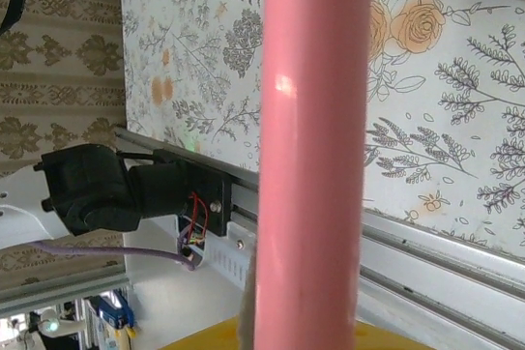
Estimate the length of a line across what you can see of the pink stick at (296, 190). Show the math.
Physical size ≈ 1.4 cm
Endpoints: (260, 189), (361, 192)
Size in pixels = √((361 - 260)² + (192 - 189)²) = 101 px
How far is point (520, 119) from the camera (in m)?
0.178
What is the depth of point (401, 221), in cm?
23.6
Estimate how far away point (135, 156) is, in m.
0.446
